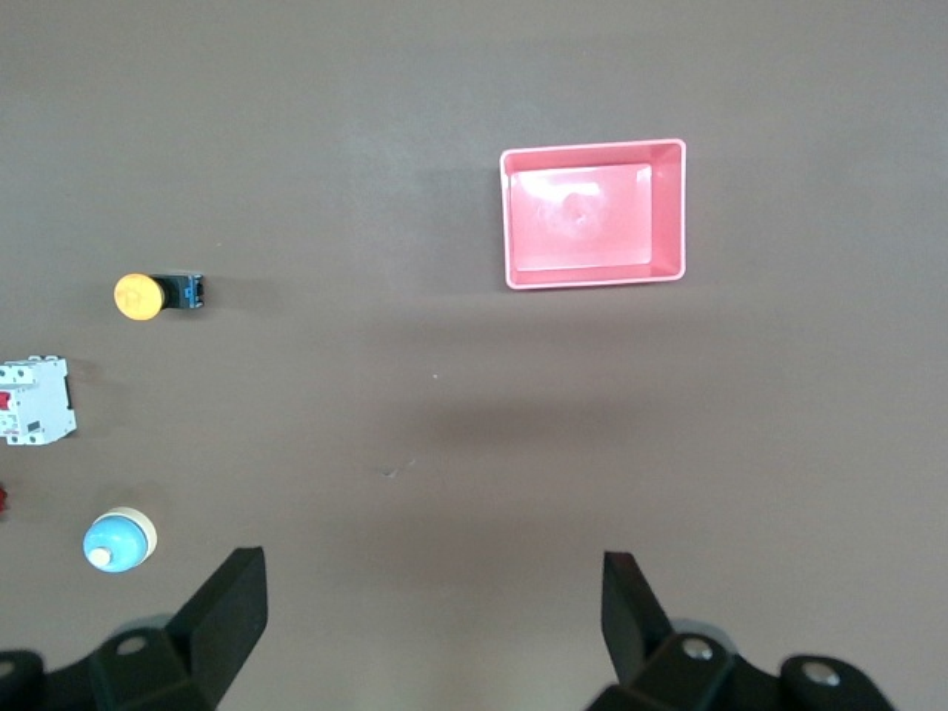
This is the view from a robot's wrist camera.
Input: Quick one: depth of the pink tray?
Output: I'd say 0.515 m.
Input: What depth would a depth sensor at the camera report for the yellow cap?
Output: It's 0.467 m away.
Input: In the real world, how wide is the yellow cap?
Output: 0.040 m, roughly.
